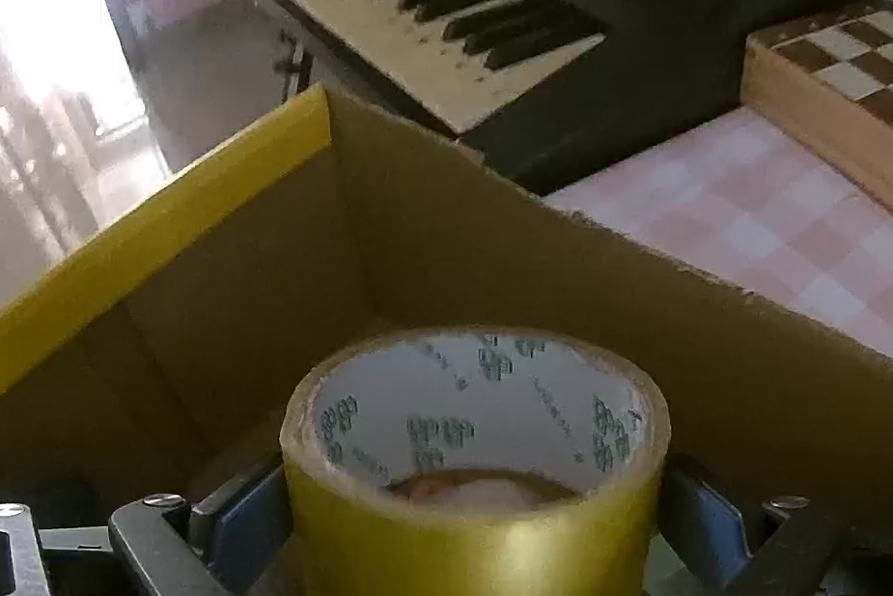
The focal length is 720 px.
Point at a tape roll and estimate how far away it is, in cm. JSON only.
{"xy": [405, 581], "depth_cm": 10.0}
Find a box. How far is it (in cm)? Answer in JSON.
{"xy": [149, 368], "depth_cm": 22.8}
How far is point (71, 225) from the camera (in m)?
1.65
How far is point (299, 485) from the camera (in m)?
0.11
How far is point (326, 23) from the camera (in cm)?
51.6
